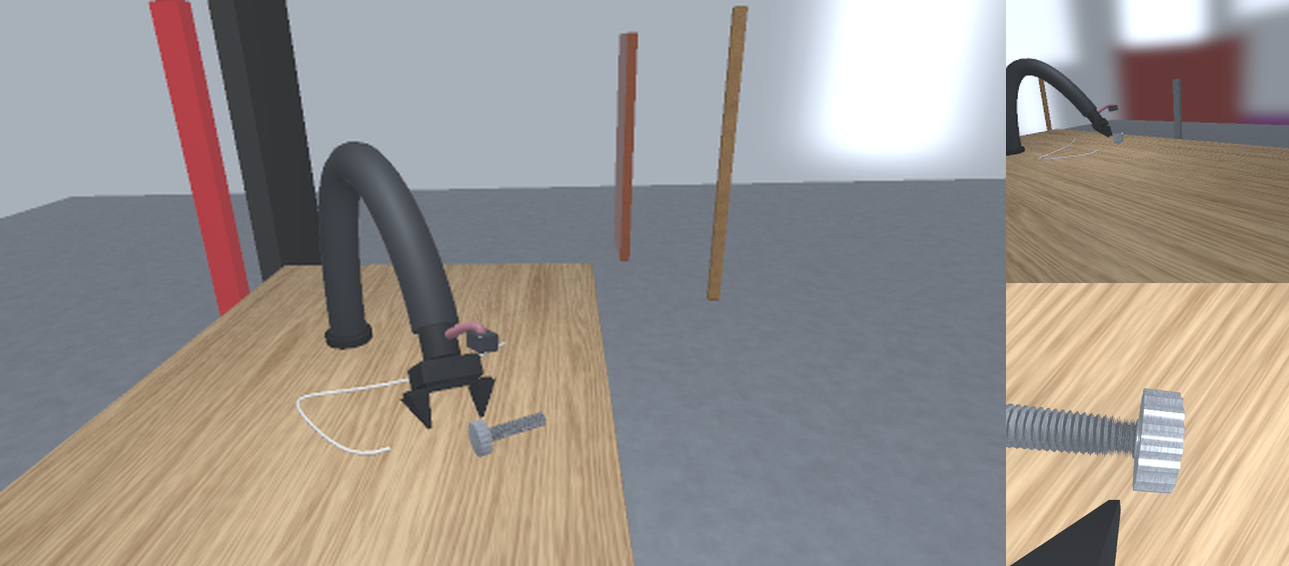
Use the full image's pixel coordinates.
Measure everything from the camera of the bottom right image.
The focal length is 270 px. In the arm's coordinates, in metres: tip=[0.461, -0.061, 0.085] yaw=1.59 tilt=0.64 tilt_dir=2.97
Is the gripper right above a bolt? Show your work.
Bolt: pixel (1079, 433)
Spot straight below the gripper: (1188, 492)
Offset right in the picture ~ -0.055 m
Offset up in the picture ~ 0.029 m
Picture right, in the arm's axes = (cos(yaw), sin(yaw)) = (cos(1.59), sin(1.59)) = (-0.019, 1.000)
Picture up, in the arm's axes = (-sin(yaw), cos(yaw)) = (-1.000, -0.019)
Move = offset right * picture right + offset up * picture up = -0.055 * (-0.019, 1.000) + 0.029 * (-1.000, -0.019) = (-0.028, -0.056) m
Target = tip + move = (0.461, -0.061) + (-0.028, -0.056) = (0.433, -0.117) m
Distance to move = sqrt((-0.028)**2 + (-0.056)**2) = 0.063 m
Lined up (within 0.02 m)? 0.063 >= 0.02, so no
